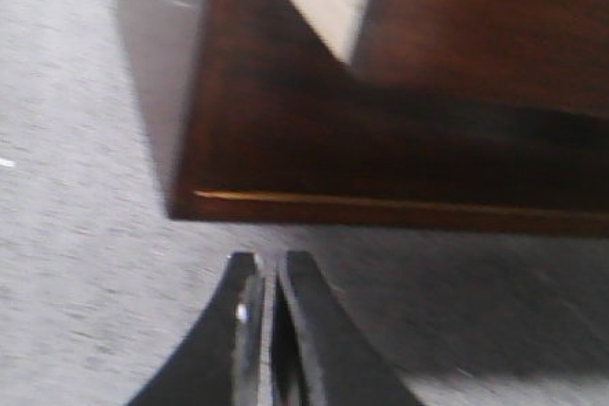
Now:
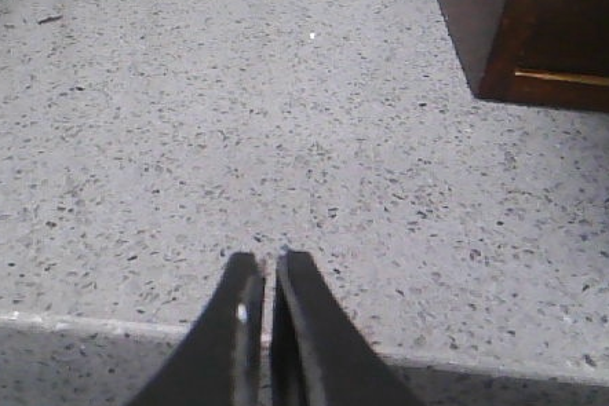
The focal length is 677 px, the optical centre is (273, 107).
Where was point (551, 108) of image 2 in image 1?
[234, 223]
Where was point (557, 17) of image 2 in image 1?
[230, 144]
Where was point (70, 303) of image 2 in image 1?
out of view
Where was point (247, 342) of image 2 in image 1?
on the gripper
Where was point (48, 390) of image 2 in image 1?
out of view
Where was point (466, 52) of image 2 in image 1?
[163, 173]
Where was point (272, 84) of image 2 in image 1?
out of view
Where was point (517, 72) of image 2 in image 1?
[202, 193]
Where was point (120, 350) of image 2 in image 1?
out of view
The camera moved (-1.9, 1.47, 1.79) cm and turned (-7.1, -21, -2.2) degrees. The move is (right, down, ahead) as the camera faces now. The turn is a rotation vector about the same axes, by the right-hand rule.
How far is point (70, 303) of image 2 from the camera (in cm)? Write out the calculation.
In image 1: out of view, so can't triangulate
Estimated depth ≈ 17.0 cm
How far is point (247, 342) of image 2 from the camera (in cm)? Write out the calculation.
In image 1: it moves with the camera, so can't triangulate
Estimated depth ≈ 8.4 cm
